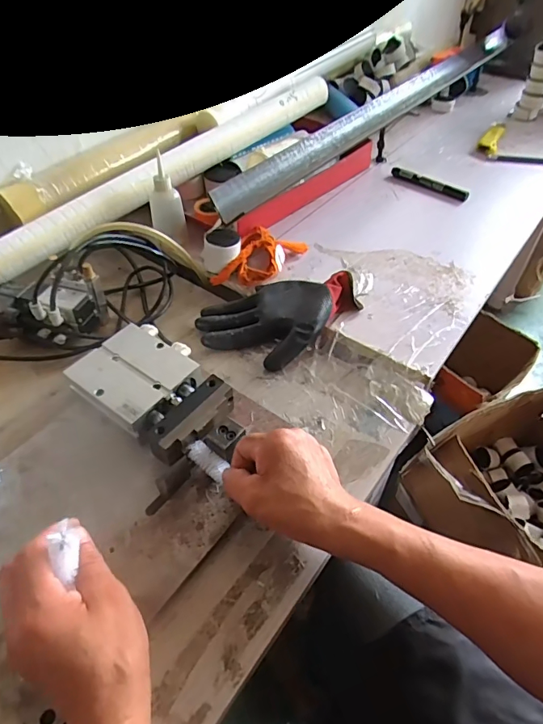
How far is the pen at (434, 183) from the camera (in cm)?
78.4
